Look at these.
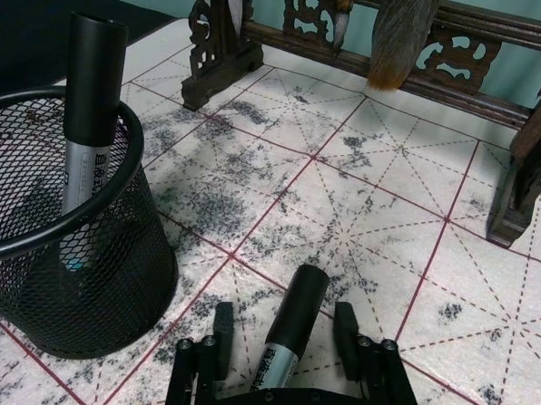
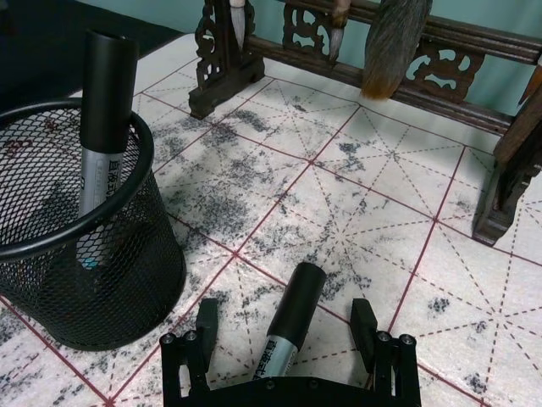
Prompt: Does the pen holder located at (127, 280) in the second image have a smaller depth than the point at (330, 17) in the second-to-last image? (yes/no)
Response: Yes.

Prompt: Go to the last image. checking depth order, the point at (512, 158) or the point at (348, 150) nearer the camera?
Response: The point at (512, 158).

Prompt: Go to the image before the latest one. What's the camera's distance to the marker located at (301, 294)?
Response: 7.1 in.

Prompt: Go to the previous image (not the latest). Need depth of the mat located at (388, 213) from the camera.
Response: 9.2 in.

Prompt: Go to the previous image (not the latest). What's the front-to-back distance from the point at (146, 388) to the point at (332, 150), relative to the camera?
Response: 4.3 in.

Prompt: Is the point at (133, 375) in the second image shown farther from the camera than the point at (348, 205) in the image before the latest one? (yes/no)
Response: No.

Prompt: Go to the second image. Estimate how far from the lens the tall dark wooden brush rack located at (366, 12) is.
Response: 8.4 in.

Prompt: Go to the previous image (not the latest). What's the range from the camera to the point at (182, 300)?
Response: 7.5 in.

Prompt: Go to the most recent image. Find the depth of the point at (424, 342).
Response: 7.0 in.

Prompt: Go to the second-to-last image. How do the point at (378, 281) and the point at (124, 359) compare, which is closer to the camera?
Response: The point at (124, 359).

